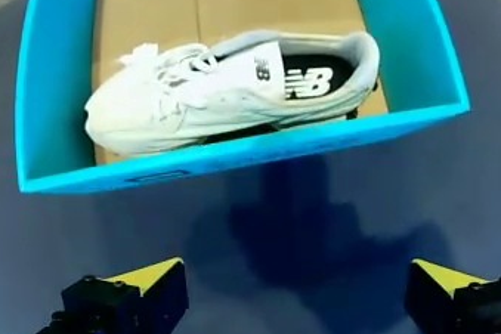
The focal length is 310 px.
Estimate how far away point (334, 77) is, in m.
0.311
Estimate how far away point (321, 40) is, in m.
0.272
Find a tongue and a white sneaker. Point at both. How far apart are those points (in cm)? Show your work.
Tongue: at (256, 68), depth ≈ 24.4 cm
White sneaker: at (183, 95), depth ≈ 23.8 cm
Offset across the image ≈ 6.2 cm
Depth offset = 24.4 − 23.8 = 0.6 cm
Distance = √(offset across the image² + depth offset²) = √(6.2² + 0.6²) = 6.2 cm
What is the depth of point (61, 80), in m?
0.245
